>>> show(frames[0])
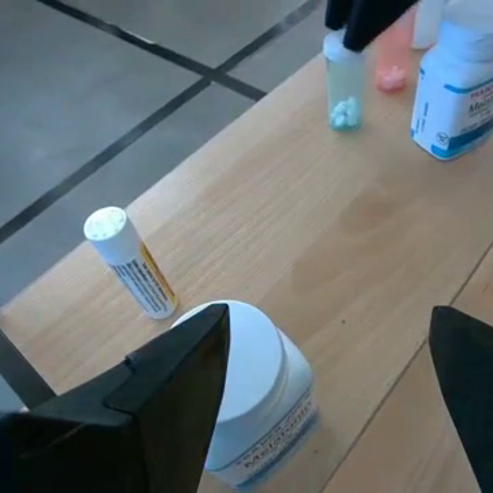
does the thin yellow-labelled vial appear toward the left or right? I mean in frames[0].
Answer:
left
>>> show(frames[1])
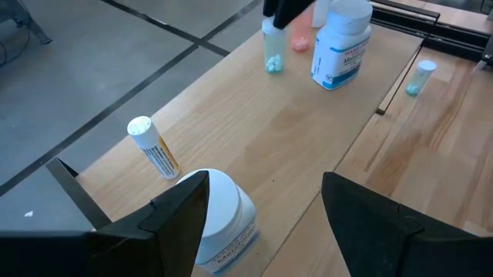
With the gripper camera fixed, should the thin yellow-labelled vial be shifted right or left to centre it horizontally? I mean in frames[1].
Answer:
right
